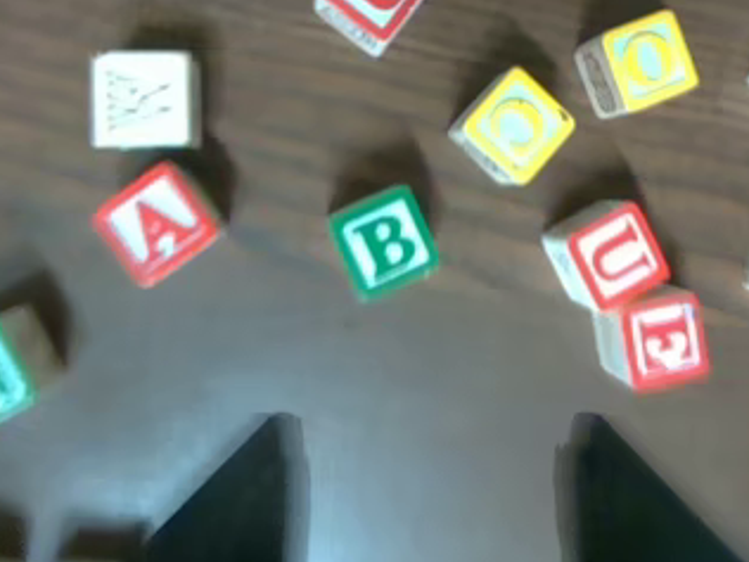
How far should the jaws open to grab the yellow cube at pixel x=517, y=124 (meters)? 0.034 meters
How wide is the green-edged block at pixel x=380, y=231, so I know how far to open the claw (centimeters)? 2.9 centimeters
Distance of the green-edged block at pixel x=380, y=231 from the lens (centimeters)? 25.7 centimeters
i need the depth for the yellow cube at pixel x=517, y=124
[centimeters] 26.5 centimeters
